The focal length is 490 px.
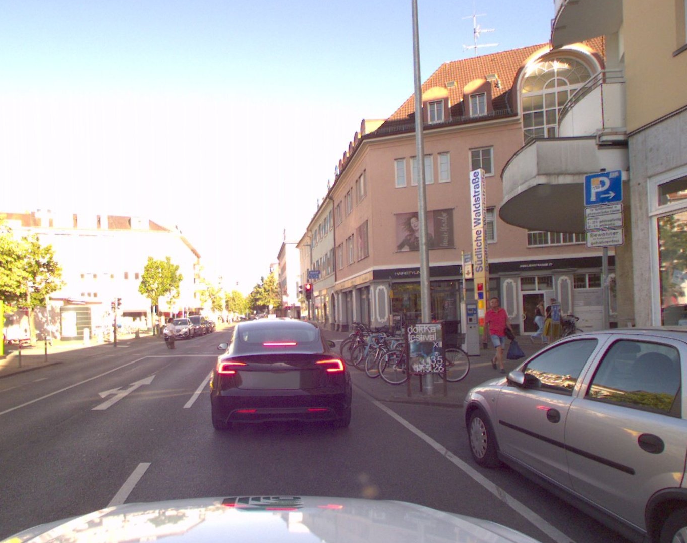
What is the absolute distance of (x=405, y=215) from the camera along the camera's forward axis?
92.2 feet

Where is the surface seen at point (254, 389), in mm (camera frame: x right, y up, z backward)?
(-1067, -1360, -5488)

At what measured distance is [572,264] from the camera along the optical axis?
1042 inches

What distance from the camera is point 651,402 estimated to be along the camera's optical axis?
3117 millimetres

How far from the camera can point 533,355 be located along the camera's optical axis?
4386 mm

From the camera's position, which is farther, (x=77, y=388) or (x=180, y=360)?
(x=180, y=360)

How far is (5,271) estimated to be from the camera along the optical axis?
18.7 m

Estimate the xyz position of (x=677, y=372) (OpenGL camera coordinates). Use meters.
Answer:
(1.73, -0.55, -2.94)

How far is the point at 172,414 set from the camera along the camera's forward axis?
6.99m

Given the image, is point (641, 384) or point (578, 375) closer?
point (641, 384)

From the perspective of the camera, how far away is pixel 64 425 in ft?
20.3

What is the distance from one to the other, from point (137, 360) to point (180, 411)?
1062cm

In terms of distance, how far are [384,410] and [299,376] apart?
221 centimetres

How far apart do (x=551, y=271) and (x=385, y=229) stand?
8.42 m

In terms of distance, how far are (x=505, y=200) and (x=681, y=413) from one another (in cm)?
863

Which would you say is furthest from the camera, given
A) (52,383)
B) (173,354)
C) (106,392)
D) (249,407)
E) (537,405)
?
(173,354)

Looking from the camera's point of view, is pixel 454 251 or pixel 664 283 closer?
pixel 664 283

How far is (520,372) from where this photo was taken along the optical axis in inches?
172

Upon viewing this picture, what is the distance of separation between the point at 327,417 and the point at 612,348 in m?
3.18

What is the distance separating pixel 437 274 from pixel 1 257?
70.4 feet

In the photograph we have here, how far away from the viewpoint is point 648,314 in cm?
936

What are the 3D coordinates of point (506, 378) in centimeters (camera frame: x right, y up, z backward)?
(134, -91, -442)

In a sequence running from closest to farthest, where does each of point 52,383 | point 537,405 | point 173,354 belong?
point 537,405 < point 52,383 < point 173,354
